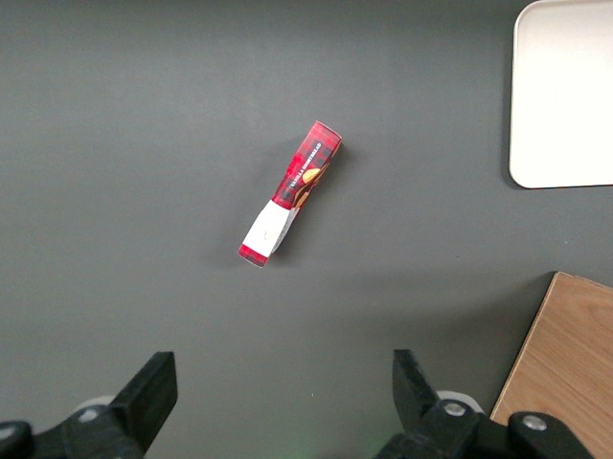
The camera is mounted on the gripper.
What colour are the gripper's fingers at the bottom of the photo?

Black

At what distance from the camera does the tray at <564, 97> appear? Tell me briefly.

The tray at <564, 97> is at a depth of 21.6 inches.

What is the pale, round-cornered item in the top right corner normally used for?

Holding or carrying things

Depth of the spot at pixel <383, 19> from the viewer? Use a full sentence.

The camera sees the spot at pixel <383, 19> at a depth of 21.5 inches.

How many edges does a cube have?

A cube has twelve edges.

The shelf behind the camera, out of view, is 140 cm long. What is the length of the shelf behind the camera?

140 cm

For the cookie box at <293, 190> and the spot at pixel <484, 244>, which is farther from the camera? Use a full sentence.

Between the cookie box at <293, 190> and the spot at pixel <484, 244>, the one lying at greater depth is the spot at pixel <484, 244>.

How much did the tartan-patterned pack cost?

Can't tell from the photo

